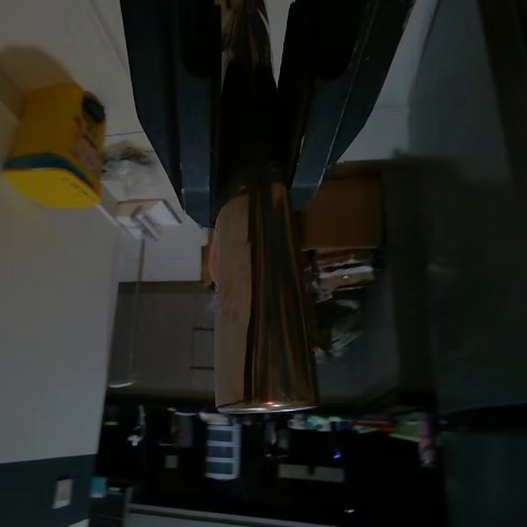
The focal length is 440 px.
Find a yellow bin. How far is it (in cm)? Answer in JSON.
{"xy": [55, 164], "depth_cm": 93.2}
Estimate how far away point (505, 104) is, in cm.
55.1
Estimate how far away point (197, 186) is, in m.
0.078
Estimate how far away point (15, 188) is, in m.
1.035
